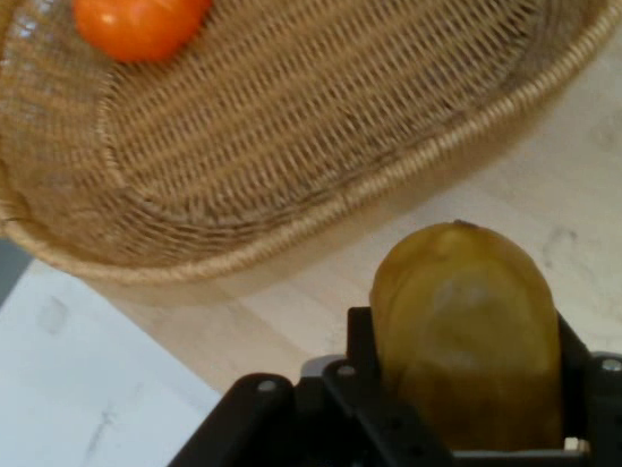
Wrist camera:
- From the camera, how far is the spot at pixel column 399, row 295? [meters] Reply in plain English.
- The spot at pixel column 399, row 295 lies at roughly 0.154 m from the camera.
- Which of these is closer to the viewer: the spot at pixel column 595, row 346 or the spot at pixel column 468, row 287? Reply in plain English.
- When the spot at pixel column 595, row 346 and the spot at pixel column 468, row 287 are compared by distance to the camera, the closer is the spot at pixel column 468, row 287.
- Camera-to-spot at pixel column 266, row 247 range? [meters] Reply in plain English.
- In this image, the depth of the spot at pixel column 266, row 247 is roughly 0.291 m.
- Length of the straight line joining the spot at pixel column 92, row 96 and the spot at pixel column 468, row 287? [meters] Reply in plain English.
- The spot at pixel column 468, row 287 lies at a distance from the spot at pixel column 92, row 96 of about 0.342 m.
